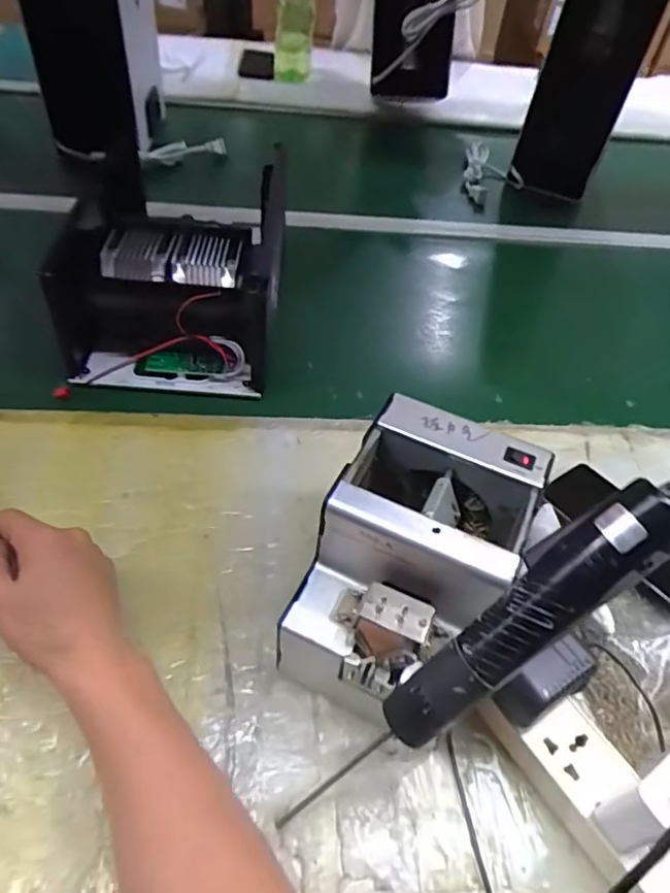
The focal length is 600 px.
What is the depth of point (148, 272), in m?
0.59
